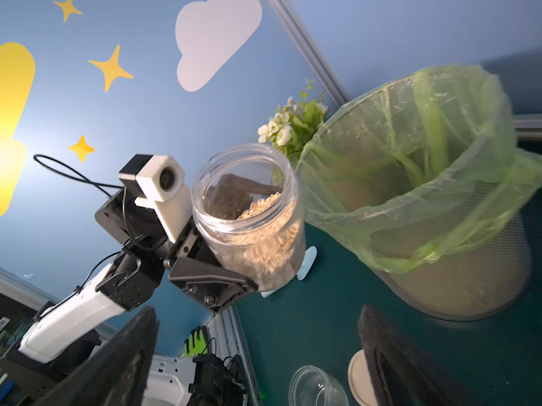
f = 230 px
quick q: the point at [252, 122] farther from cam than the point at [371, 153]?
Yes
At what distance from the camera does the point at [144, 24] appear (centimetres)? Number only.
52.4
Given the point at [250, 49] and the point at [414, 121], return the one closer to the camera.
point at [414, 121]
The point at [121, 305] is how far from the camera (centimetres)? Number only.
28.4
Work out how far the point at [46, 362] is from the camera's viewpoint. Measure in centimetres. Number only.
36.0
